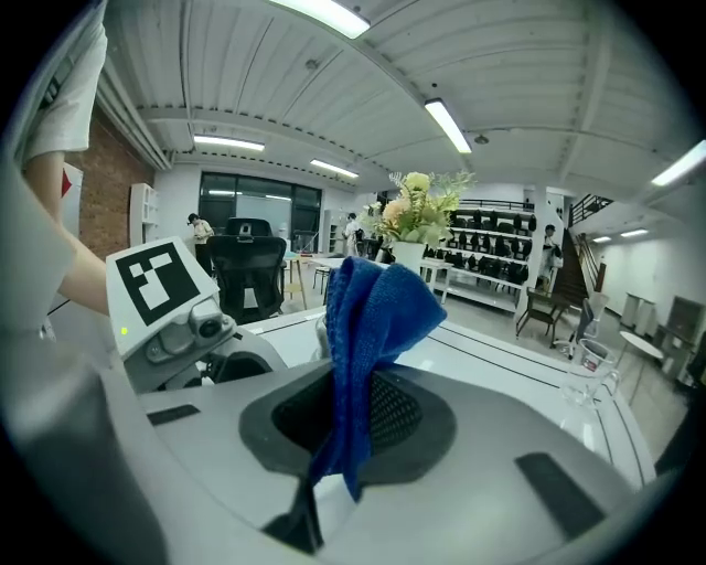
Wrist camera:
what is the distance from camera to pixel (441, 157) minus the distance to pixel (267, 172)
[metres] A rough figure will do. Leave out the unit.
-1.1
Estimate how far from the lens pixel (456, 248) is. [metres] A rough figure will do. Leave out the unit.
3.0
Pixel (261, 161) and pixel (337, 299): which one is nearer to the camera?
pixel (337, 299)
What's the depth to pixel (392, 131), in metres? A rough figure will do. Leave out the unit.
2.1
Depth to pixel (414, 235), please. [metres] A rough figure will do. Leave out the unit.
0.3
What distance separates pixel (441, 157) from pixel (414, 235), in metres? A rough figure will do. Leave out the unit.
3.6
